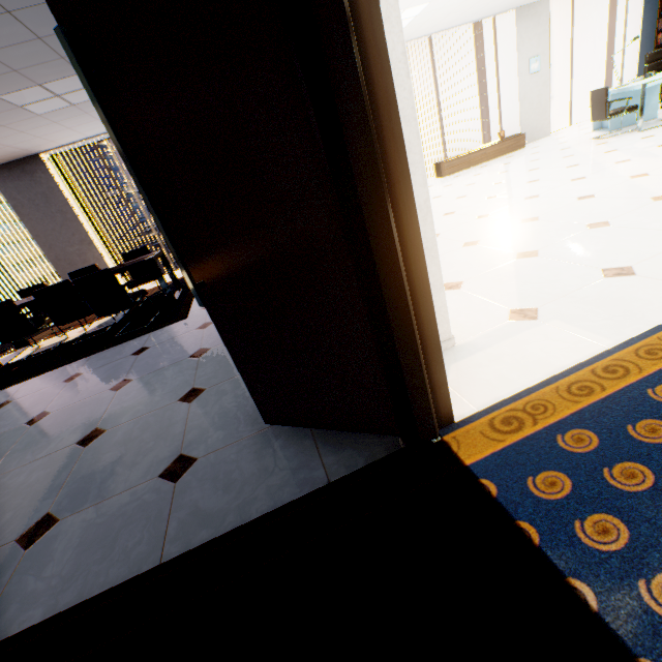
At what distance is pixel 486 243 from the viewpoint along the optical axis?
3402 mm

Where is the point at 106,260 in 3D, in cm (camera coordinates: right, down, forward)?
(-507, -160, 746)

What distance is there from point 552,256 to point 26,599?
3775mm

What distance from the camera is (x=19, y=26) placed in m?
2.91

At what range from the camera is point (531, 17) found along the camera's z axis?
316 inches

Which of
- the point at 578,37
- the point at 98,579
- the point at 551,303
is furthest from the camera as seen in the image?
the point at 578,37

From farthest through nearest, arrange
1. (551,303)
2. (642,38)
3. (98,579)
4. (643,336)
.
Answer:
(642,38), (551,303), (643,336), (98,579)

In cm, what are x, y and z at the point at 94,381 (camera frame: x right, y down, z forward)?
(-239, 51, 334)

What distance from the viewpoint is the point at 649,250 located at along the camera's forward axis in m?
2.32

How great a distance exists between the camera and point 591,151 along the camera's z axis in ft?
19.0

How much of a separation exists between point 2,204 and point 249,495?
86.5 meters

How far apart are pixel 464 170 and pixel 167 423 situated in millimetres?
9010

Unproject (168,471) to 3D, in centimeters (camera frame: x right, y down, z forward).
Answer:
(-90, 77, 182)

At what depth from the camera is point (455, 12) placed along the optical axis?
6680mm

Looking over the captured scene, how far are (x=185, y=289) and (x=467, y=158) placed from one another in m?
7.43

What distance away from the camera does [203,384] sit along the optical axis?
8.48ft

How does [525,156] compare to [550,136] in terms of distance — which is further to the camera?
[550,136]

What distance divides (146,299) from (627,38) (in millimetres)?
14360

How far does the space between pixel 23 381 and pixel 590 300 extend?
575 cm

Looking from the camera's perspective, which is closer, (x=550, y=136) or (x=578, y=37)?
(x=550, y=136)

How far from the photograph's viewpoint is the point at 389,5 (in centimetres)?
132

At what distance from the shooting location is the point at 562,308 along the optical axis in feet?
6.67

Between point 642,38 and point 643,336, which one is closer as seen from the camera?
point 643,336
